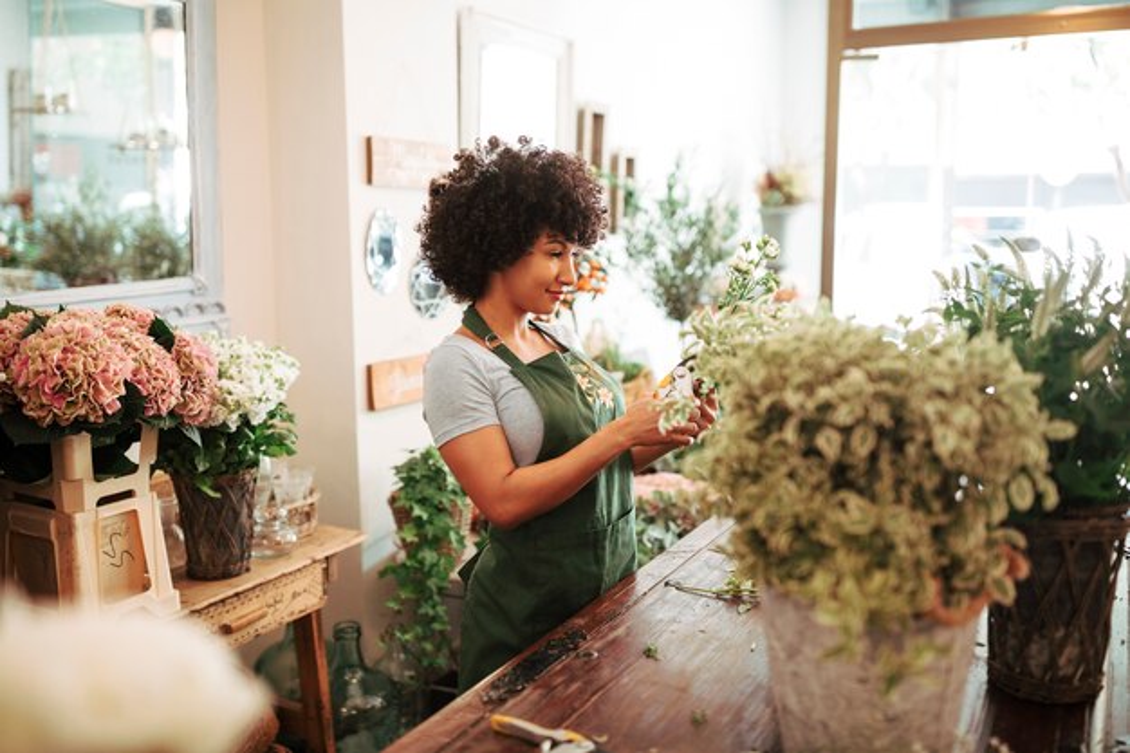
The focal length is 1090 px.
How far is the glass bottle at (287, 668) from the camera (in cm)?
322.1
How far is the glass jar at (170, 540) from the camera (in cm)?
264.8
